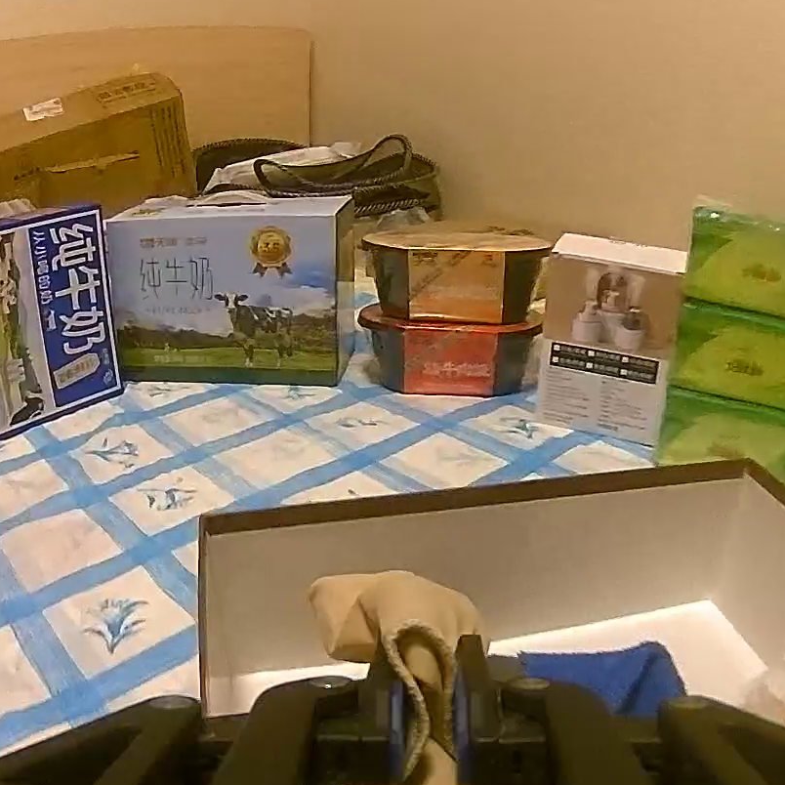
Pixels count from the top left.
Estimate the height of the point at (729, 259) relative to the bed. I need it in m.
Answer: 0.208 m.
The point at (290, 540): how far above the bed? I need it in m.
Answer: 0.099 m.
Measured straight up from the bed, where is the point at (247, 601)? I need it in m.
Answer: 0.063 m.
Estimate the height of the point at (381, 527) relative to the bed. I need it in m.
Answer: 0.101 m.
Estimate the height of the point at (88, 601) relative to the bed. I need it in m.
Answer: 0.000 m.
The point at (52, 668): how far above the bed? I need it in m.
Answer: 0.000 m.
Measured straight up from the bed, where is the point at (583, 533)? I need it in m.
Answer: 0.080 m.
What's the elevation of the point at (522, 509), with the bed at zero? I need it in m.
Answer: 0.102 m.
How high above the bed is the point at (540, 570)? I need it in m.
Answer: 0.057 m.
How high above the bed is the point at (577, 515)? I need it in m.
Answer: 0.093 m.
